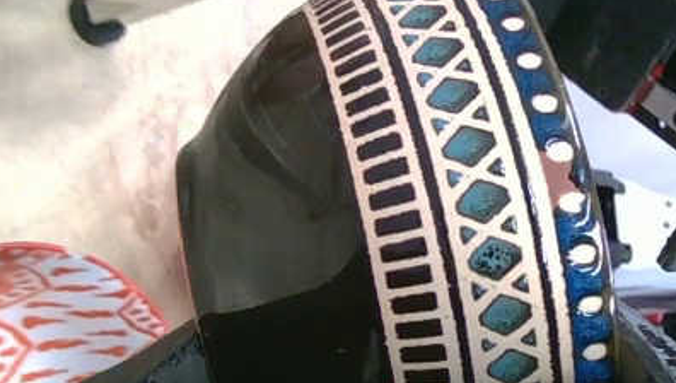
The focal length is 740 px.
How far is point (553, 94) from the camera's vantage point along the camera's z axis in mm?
101

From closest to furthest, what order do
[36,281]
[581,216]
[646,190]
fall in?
[581,216] < [36,281] < [646,190]

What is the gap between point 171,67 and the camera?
357 mm

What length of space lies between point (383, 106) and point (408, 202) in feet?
0.05

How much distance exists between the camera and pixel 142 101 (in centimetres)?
33.7

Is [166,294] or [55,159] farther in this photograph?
[166,294]

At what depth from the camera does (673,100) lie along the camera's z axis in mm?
225

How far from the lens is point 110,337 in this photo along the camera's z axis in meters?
0.25

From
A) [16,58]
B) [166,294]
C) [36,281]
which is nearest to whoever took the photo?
[36,281]

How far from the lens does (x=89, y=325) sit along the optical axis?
244 mm

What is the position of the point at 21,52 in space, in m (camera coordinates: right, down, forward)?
(-0.113, -0.051, 0.288)

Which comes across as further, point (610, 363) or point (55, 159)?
point (55, 159)

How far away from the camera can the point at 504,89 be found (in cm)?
10.1

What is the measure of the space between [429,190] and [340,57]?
0.03 metres

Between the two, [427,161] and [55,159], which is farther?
[55,159]

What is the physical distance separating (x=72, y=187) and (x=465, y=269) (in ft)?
0.76

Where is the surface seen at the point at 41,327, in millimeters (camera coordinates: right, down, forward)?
(-89, 42, 243)

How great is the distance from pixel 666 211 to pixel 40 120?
36.9 centimetres

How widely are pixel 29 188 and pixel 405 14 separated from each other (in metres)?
0.21

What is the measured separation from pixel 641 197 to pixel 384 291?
1.326 feet

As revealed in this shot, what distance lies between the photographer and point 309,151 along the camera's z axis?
10.9 cm

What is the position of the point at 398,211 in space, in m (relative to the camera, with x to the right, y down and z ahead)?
(0.008, 0.003, 0.100)

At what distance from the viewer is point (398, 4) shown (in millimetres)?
115
